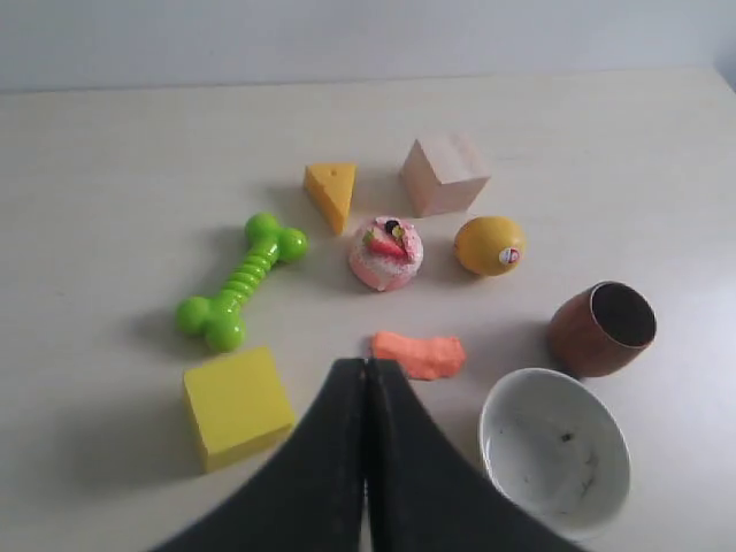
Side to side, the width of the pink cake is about 6.5 cm.
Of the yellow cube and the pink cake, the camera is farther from the pink cake.
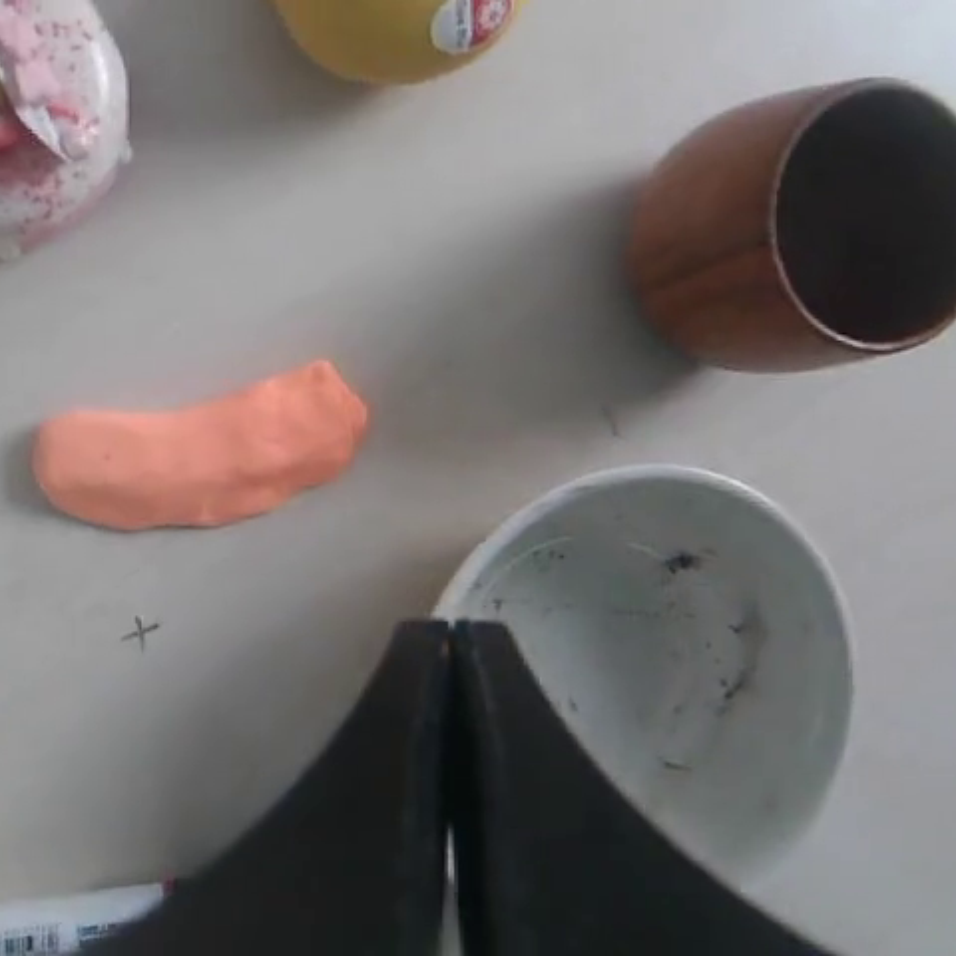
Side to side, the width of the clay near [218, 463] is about 3.3 cm.
